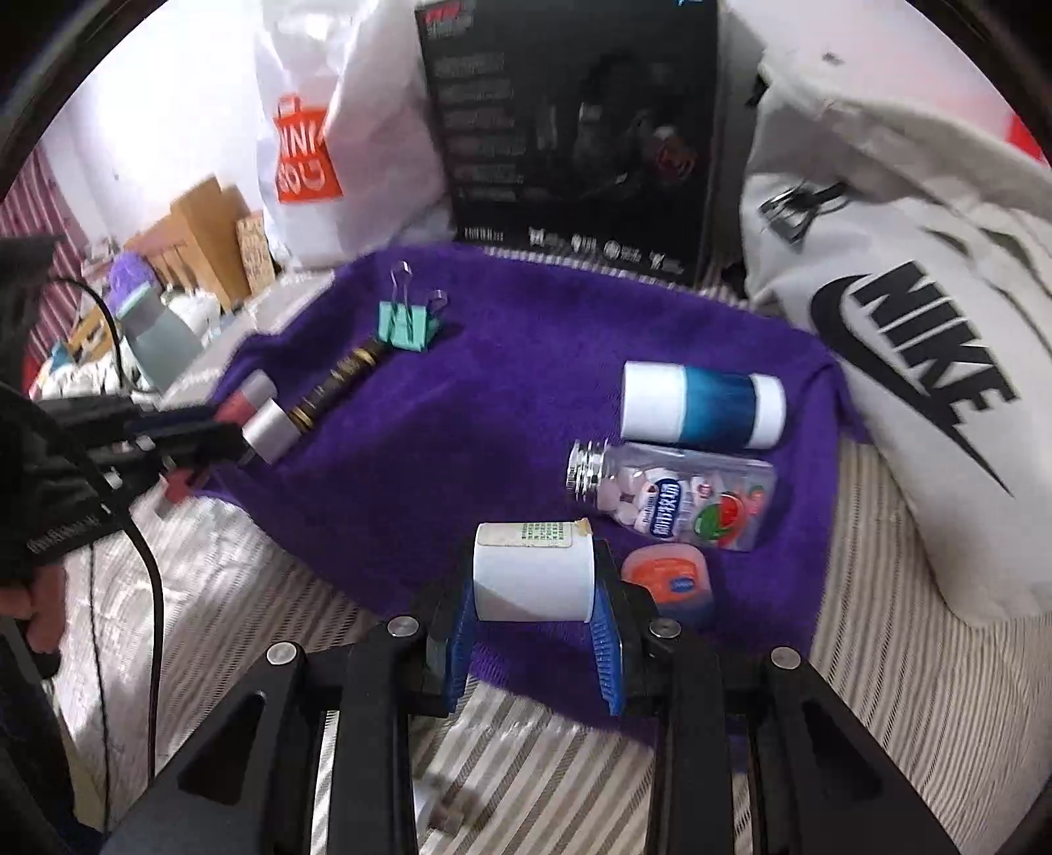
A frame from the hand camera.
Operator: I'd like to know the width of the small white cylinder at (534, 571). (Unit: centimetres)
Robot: Something like 3.1 cm.
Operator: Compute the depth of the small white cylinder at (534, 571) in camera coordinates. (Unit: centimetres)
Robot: Looks like 9.9 cm.
